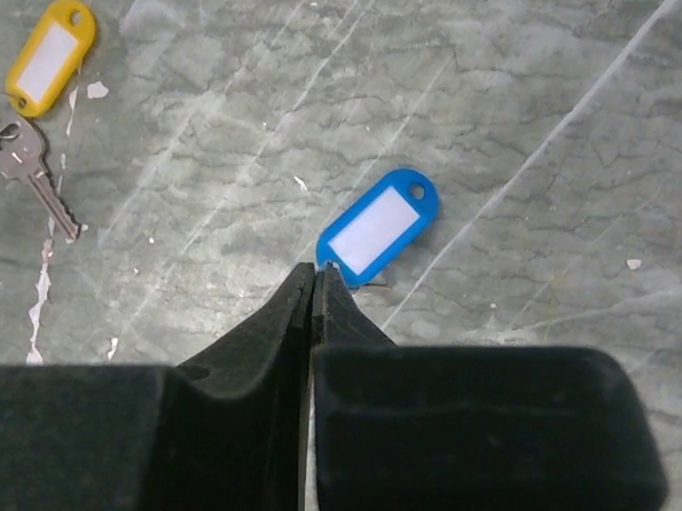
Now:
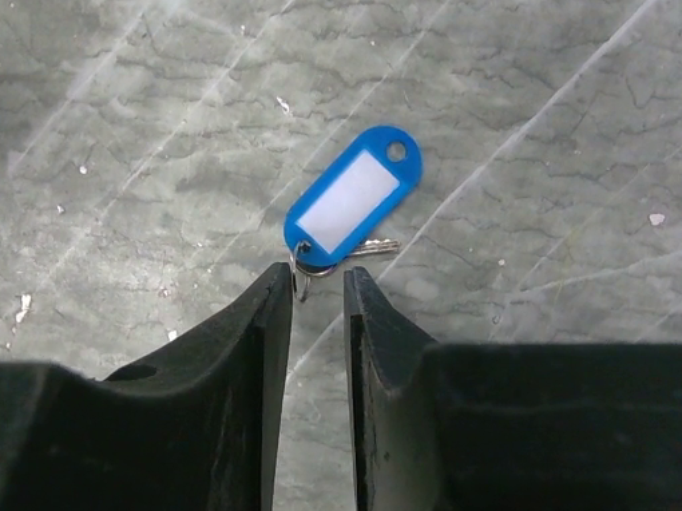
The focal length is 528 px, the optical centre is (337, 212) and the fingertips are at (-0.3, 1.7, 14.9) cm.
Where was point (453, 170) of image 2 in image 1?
[444, 228]
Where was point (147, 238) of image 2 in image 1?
[201, 292]
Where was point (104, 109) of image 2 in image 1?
[165, 193]
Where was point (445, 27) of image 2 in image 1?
[427, 111]
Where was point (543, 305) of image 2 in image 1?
[534, 342]
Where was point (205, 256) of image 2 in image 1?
[246, 305]
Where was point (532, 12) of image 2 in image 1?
[501, 93]
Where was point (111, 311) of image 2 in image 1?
[177, 349]
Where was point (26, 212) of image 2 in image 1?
[111, 273]
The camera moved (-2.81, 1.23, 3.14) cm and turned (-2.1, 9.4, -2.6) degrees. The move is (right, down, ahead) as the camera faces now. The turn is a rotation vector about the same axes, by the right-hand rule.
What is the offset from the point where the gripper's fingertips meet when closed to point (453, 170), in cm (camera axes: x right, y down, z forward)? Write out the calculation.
In image 1: (444, 228)
Lens distortion: small
Corrected for the turn = (444, 228) rotated by (2.1, -9.4, 2.6) degrees = (356, 211)
Shift in x = 356 − 453 = -97 px
Pixels from centre = 356 − 337 = 19 px
Depth = (focal length × move right − pixels from centre × move ahead) ÷ shift = (528 × (-2.81) − 19 × 3.14) ÷ (-97) = (-1483.68 − 59.66) ÷ (-97) = -1543.34 ÷ (-97) = 15.9 cm
Right of the camera = (x − centre x) × depth ÷ focal length = (453 − 337) × 15.9 ÷ 528 = 3.5 cm
Down from the camera = (y − centre y) × depth ÷ focal length = (170 − 212) × 15.9 ÷ 528 = -1.3 cm
Offset = (right, down, depth) − fingertips = (3.5, -1.3, 15.9) − (-0.3, 1.7, 14.9) = (3.8, -3.0, 1.0) cm
Would closing now pinch that exact spot? no
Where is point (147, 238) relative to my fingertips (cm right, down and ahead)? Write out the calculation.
In image 1: (201, 292)
Lens distortion: small
Corrected for the turn = (201, 292) rotated by (2.1, -9.4, 2.6) degrees = (101, 268)
Shift in x = 101 − 147 = -46 px
Pixels from centre = 101 − 337 = -236 px
Depth = (focal length × move right − pixels from centre × move ahead) ÷ shift = (528 × (-2.81) − (-236) × 3.14) ÷ (-46) = (-1483.68 − (-741.04)) ÷ (-46) = -742.64 ÷ (-46) = 16.1 cm
Right of the camera = (x − centre x) × depth ÷ focal length = (147 − 337) × 16.1 ÷ 528 = -5.8 cm
Down from the camera = (y − centre y) × depth ÷ focal length = (238 − 212) × 16.1 ÷ 528 = 0.8 cm
Offset = (right, down, depth) − fingertips = (-5.8, 0.8, 16.1) − (-0.3, 1.7, 14.9) = (-5.5, -0.9, 1.2) cm
Would closing now pinch that exact spot? no
